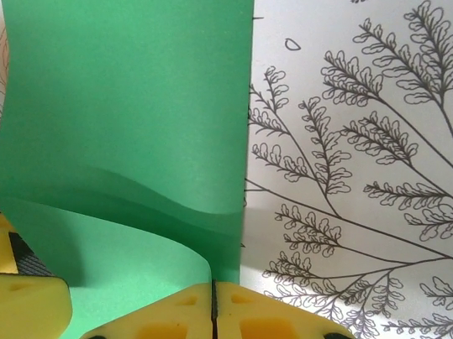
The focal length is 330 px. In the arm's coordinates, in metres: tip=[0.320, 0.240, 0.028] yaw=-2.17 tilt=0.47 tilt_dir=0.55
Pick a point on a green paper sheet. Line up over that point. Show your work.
Green paper sheet: pixel (118, 164)
Spot straight below the gripper: (232, 272)
Gap right in the image ≈ -0.040 m
Gap up in the image ≈ 0.033 m
Image right, in the arm's axes = (cos(yaw), sin(yaw)) = (cos(-2.17), sin(-2.17)) = (-0.564, -0.826)
Image up, in the arm's axes = (-sin(yaw), cos(yaw)) = (0.826, -0.564)
Move = gap right · image right + gap up · image up = -0.040 · (-0.564, -0.826) + 0.033 · (0.826, -0.564) = (0.050, 0.014) m
Target = tip + move = (0.320, 0.240) + (0.050, 0.014) = (0.370, 0.254) m
Distance to move = √(0.050² + 0.014²) = 0.052 m
Lined up already (within 0.02 m)? 0.052 ≥ 0.02, so no
